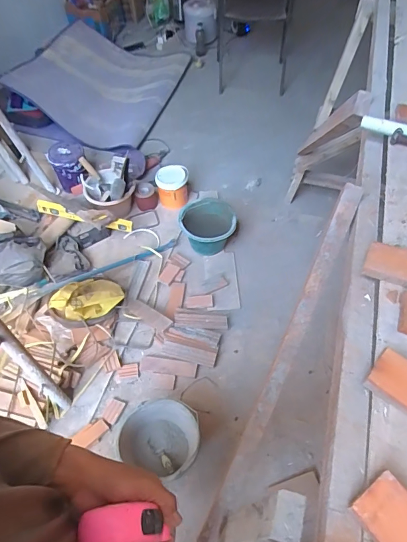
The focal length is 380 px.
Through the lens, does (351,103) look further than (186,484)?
No

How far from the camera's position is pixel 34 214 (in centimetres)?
196.4

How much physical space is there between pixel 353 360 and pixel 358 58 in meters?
1.345

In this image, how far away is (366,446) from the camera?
0.414m

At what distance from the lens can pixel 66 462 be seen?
0.401 m

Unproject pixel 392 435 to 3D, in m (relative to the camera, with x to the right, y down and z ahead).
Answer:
(0.222, 0.194, 0.416)

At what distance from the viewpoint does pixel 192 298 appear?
1.692 m

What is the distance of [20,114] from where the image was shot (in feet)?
7.784

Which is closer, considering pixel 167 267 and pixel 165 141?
pixel 167 267

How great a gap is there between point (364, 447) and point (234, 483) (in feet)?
1.409

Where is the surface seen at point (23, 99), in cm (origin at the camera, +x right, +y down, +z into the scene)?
(-99.8, -93.9, 227.5)

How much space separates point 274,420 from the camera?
4.522ft

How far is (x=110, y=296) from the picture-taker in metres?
1.519

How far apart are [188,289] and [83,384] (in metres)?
0.597

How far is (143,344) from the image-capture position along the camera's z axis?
157.5 cm

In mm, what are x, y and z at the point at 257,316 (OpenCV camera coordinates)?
(234, 199, 1602)

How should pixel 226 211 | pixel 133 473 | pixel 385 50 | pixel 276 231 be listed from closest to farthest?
pixel 133 473 → pixel 385 50 → pixel 226 211 → pixel 276 231

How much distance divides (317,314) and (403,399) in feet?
0.925

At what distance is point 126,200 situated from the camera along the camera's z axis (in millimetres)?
1875

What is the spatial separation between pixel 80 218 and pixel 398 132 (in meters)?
1.464

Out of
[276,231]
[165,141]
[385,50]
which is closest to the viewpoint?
[385,50]

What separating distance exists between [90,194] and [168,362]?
95.8 cm

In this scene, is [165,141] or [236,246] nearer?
[236,246]
